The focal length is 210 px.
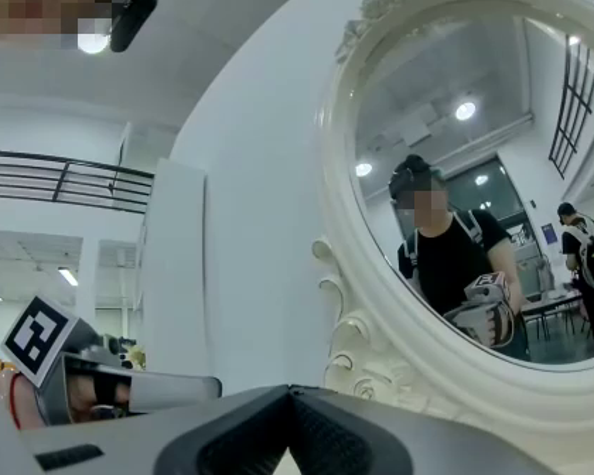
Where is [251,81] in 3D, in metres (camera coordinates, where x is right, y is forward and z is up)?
(-0.209, 0.931, 0.759)

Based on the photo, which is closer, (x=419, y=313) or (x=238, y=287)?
(x=419, y=313)

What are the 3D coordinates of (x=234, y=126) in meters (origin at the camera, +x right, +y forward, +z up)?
(-0.286, 0.949, 0.527)

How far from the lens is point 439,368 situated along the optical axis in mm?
169

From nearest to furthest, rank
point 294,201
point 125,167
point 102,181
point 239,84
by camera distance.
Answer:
point 294,201 < point 239,84 < point 102,181 < point 125,167

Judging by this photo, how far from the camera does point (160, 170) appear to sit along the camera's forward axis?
0.947 metres

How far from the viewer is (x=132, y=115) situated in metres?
3.420

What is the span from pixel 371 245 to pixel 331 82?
12.99 inches

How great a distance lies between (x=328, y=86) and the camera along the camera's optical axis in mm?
385

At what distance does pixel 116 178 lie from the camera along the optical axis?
276.1 cm

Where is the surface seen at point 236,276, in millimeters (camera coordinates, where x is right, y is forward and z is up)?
(-193, 655, -121)

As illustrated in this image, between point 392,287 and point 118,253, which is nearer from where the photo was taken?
point 392,287

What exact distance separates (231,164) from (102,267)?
4010 mm

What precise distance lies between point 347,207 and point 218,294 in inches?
24.39

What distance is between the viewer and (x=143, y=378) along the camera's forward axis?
114mm

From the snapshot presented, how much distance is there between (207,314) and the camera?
0.790 m

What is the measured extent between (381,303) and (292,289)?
251 millimetres

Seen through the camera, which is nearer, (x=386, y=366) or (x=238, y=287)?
(x=386, y=366)

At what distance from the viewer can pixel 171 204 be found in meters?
0.919

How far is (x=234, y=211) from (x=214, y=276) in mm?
270

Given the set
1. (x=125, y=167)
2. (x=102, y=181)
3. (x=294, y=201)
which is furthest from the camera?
(x=125, y=167)

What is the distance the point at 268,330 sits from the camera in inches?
19.28

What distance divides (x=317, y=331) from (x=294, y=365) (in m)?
0.105
